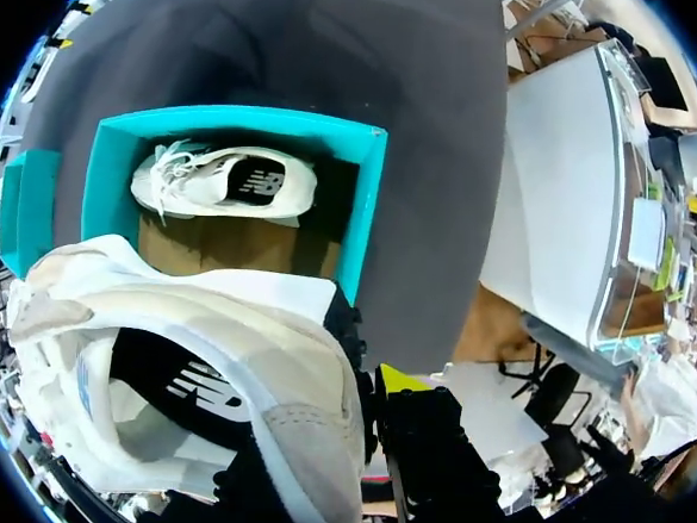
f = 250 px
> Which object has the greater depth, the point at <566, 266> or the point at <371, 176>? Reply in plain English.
My answer is the point at <566, 266>.
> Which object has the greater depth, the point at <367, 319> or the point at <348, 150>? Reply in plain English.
My answer is the point at <367, 319>.
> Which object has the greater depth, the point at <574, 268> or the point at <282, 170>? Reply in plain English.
My answer is the point at <574, 268>.
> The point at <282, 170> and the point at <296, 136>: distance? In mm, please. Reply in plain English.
Just about 50 mm.
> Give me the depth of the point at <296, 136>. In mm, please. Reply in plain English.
Close to 253 mm.
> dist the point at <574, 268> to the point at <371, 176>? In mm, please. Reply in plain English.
I'd say 793 mm.
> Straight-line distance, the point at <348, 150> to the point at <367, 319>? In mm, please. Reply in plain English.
About 251 mm, straight-line.
